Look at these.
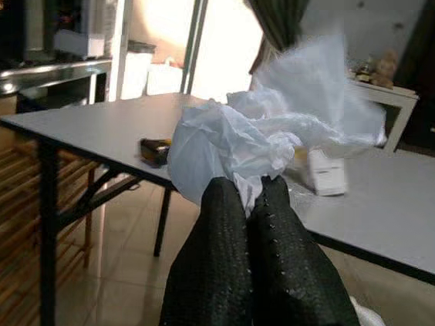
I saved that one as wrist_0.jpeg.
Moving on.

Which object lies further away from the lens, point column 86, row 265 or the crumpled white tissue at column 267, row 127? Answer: point column 86, row 265
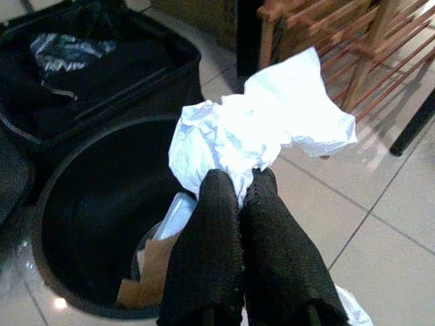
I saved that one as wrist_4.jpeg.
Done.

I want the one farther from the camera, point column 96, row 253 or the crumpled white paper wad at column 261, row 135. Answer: point column 96, row 253
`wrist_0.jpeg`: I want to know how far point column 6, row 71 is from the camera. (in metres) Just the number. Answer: 0.901
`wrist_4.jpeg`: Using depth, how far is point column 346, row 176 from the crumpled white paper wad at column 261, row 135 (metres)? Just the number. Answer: 0.579
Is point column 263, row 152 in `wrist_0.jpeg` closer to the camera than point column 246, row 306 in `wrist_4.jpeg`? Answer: nope
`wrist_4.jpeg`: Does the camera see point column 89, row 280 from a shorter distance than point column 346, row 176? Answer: yep
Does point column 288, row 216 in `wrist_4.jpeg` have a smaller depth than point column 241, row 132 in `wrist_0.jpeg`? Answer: yep
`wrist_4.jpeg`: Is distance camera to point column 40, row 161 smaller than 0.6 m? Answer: yep
